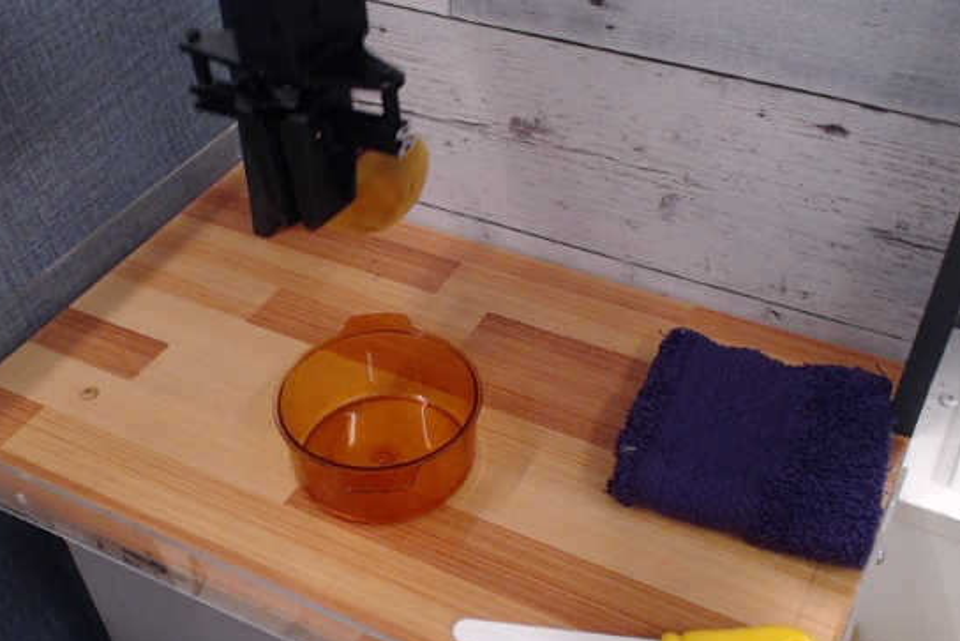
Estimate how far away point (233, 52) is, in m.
0.41
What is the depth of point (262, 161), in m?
0.42
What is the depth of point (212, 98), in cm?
42.6
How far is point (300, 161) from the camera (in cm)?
40.7
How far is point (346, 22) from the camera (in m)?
0.40
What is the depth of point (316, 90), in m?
0.40
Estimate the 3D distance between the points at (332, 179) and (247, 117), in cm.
4.0
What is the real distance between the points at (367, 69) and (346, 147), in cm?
4.7
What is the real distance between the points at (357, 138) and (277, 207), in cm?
5.5
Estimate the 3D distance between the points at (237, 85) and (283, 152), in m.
0.03
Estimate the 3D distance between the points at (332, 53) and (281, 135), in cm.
4.1
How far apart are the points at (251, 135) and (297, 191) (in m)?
0.03
